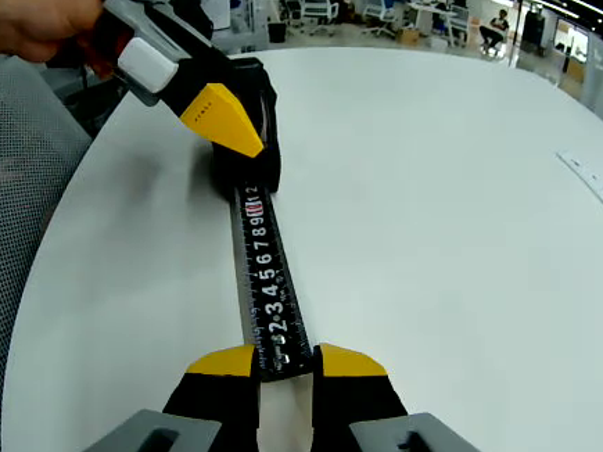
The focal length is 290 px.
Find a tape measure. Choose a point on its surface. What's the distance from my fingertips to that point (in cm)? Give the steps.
Where the fingertips would meet: at (298, 333), depth ≈ 12.5 cm
Tape measure: at (282, 345), depth ≈ 10.9 cm
Forward = object depth - fingertip depth = 10.9 - 12.5 = -1.6 cm
Right of the fingertips ≈ -0.7 cm
Down from the fingertips ≈ -0.3 cm
Total distance = sqrt(forward^2 + right^2 + down^2) = sqrt((-1.6)^2 + (-0.7)^2 + (-0.3)^2) = 1.8 cm
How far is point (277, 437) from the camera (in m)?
0.096
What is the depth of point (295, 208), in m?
0.199
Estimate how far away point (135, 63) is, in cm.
13.0
